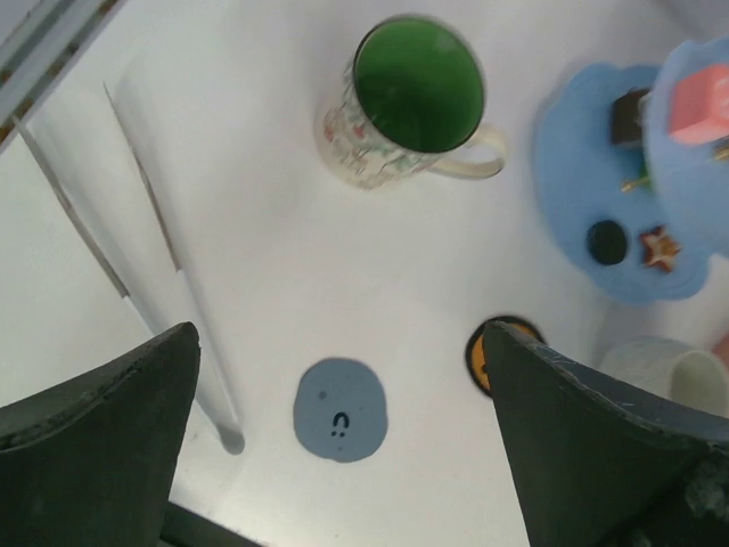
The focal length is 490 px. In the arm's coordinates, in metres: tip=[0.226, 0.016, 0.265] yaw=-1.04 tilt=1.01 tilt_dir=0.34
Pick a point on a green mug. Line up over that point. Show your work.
Green mug: at (399, 116)
Going straight down, the gripper lands at: (252, 328)
Error right in the picture ≈ 0.127 m
Error up in the picture ≈ 0.189 m
Picture right, in the arm's axes = (cos(yaw), sin(yaw)) = (cos(-1.04), sin(-1.04)) = (0.506, -0.862)
Picture up, in the arm's axes = (-sin(yaw), cos(yaw)) = (0.862, 0.506)
Move = error right × picture right + error up × picture up = 0.127 × (0.506, -0.862) + 0.189 × (0.862, 0.506) = (0.227, -0.014) m
Goal = tip + move = (0.226, 0.016) + (0.227, -0.014) = (0.453, 0.002) m
Distance to move = √(0.227² + (-0.014)²) = 0.227 m
Lined up to begin with (within 0.02 m)? 0.227 ≥ 0.02, so no
